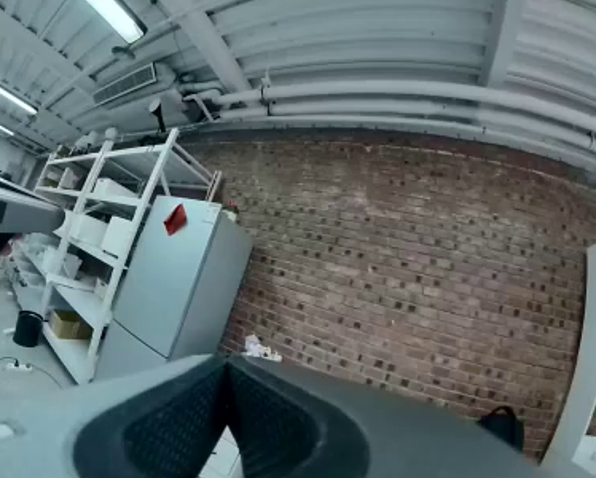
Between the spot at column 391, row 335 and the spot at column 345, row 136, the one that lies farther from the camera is the spot at column 345, row 136.
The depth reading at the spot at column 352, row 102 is 1.6 m.
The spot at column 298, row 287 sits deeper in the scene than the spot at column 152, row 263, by 0.4 m.
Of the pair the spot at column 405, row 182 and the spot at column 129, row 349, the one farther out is the spot at column 405, row 182.
